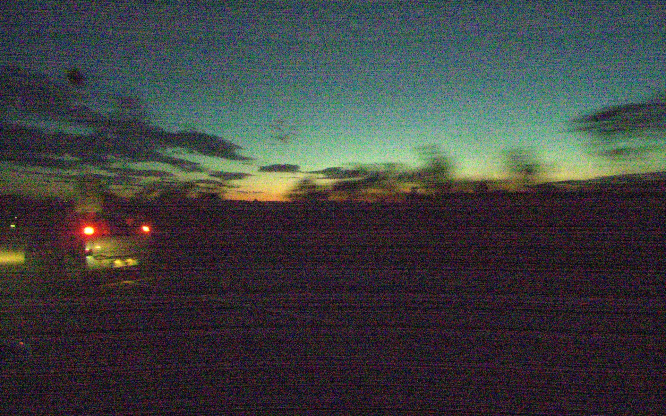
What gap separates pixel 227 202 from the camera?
86.1 feet

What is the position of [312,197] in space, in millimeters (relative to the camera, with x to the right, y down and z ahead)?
(-1276, -954, 20507)

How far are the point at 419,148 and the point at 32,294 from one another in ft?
52.6

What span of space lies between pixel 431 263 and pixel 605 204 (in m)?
8.65

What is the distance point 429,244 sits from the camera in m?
12.9

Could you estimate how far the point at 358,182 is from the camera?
19184mm

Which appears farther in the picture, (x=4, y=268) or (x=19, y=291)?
(x=4, y=268)

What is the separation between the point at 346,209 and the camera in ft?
64.9

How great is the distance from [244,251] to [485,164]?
11.7 metres

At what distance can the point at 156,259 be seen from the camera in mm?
7724

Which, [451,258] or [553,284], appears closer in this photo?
[553,284]

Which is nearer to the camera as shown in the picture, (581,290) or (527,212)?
(581,290)

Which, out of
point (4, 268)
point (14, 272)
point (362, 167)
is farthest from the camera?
point (362, 167)

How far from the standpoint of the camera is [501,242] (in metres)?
11.5

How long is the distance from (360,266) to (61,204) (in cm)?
3208

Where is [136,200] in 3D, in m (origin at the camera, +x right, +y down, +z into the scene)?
(-18.74, -1.31, 32.40)

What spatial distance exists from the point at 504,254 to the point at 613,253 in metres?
2.77

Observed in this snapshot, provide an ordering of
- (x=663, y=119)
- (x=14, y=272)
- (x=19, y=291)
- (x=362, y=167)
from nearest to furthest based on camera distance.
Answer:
(x=19, y=291), (x=14, y=272), (x=663, y=119), (x=362, y=167)

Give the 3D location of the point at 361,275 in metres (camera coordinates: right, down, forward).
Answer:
(0.73, 1.52, 8.75)

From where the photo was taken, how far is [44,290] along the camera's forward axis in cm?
702

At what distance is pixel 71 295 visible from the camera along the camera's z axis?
650 cm

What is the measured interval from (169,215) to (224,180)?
688cm

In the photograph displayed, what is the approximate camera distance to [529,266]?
402 inches
